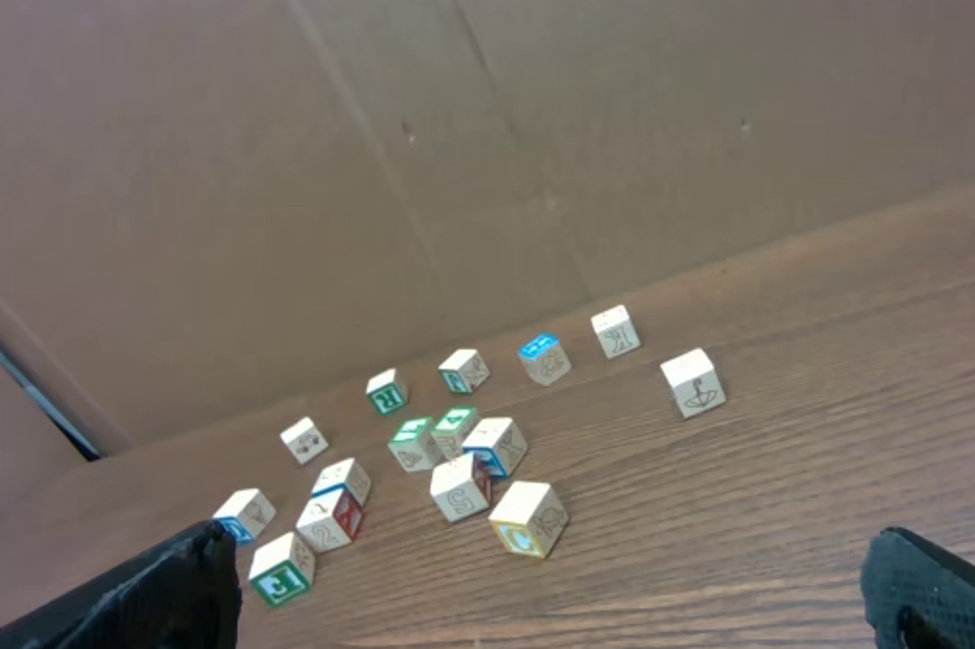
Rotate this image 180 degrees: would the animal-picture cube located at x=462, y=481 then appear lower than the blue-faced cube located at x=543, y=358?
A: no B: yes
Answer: A
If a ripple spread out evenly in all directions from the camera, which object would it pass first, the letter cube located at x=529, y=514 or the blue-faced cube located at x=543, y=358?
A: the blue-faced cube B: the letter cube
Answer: B
